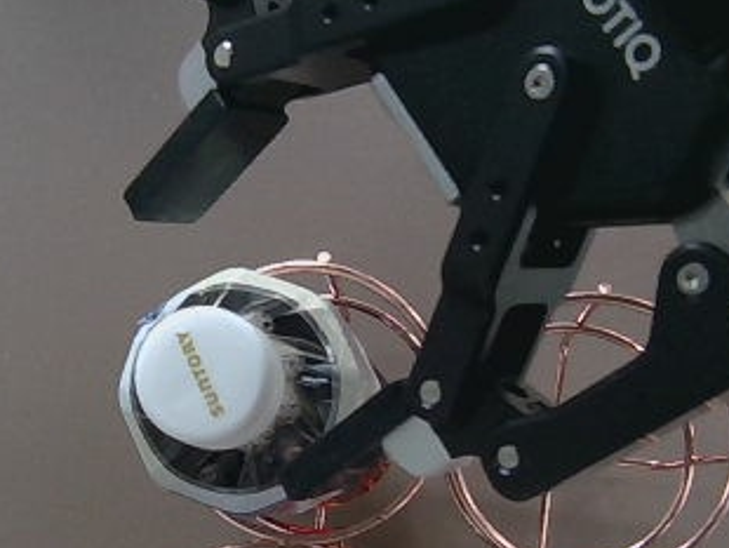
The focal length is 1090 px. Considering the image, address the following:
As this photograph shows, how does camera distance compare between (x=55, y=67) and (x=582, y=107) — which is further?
(x=55, y=67)

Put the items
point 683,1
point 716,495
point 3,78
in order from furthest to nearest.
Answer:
point 3,78, point 716,495, point 683,1

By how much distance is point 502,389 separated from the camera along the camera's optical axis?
195mm

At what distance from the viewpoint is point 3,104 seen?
0.502m

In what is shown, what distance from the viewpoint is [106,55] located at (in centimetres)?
50.7

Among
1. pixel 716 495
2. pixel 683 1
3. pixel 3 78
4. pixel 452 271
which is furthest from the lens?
pixel 3 78

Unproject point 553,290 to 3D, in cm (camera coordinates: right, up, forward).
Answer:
(3.3, -0.3, 19.3)

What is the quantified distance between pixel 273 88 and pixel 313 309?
8.0 centimetres

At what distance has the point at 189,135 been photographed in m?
0.224

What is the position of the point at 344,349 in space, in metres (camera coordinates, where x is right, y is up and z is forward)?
(-0.005, -0.019, 0.273)

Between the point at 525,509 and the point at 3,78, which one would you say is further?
the point at 3,78

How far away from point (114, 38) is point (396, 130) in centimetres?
13.7

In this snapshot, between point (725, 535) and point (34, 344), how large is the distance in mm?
300

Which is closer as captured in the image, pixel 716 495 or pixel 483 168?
pixel 483 168

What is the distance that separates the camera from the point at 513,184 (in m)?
0.177

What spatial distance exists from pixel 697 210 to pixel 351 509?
11.77 inches

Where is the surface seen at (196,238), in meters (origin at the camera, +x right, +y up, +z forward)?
(-0.074, 0.015, 0.481)

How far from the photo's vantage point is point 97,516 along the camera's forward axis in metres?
0.447

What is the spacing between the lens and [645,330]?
0.470 m

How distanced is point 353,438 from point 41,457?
28.0cm

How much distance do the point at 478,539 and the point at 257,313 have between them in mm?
209

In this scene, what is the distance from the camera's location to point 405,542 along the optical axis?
1.447 feet

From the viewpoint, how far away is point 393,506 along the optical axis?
17.12 inches
